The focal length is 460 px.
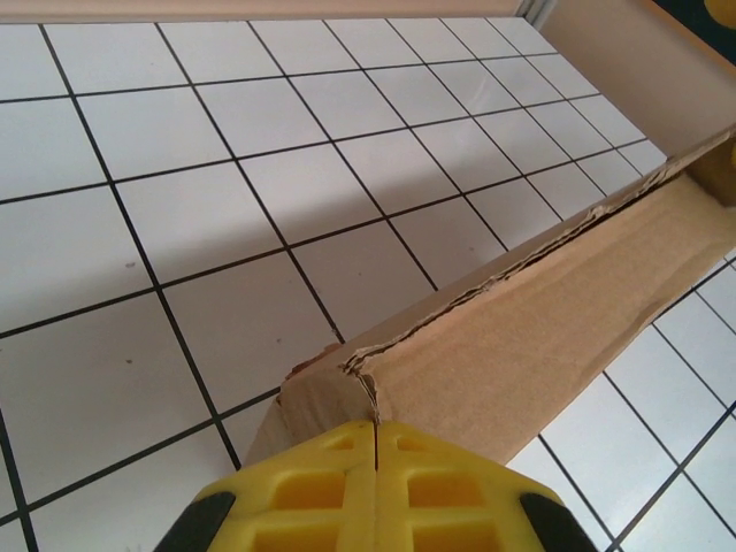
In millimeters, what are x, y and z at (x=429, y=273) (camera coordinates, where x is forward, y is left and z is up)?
(391, -55, 5)

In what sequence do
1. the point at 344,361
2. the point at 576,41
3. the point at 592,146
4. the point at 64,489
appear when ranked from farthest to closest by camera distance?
the point at 576,41, the point at 592,146, the point at 64,489, the point at 344,361

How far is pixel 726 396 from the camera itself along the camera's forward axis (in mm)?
420

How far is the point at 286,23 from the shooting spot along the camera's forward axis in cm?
53.1

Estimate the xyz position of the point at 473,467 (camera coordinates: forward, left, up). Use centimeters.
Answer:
(7.1, -1.7, -3.0)

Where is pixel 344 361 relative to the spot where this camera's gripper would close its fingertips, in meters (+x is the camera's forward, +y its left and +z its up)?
(0.024, 0.007, 0.013)

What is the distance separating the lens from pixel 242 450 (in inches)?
10.65

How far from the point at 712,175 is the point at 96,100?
1.483 ft

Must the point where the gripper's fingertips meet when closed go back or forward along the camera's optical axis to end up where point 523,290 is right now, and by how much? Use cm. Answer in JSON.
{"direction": "forward", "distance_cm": 8.2}

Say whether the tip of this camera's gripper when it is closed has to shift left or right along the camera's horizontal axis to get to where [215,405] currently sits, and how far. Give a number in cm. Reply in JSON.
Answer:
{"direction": "left", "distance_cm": 9.4}

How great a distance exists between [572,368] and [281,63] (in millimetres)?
445

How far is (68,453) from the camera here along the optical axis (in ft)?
0.797

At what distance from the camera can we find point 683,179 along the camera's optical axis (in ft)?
0.840

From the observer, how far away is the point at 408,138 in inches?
19.07

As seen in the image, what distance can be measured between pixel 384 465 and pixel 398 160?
41.6 cm

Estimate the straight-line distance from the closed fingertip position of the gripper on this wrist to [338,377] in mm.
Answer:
24

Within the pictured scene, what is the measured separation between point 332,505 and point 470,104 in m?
0.566

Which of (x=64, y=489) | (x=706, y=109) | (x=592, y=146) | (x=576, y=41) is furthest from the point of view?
(x=576, y=41)

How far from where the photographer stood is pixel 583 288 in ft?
0.626

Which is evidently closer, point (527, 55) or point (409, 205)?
point (409, 205)

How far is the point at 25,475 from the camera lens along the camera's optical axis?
0.763 feet

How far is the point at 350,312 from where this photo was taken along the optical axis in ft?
1.134

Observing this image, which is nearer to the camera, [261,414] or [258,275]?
[261,414]

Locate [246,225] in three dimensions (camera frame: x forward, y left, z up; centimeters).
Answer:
(35.9, 9.4, 4.2)

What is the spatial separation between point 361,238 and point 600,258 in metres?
0.216

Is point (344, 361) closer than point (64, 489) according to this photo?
Yes

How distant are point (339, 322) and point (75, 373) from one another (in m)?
0.170
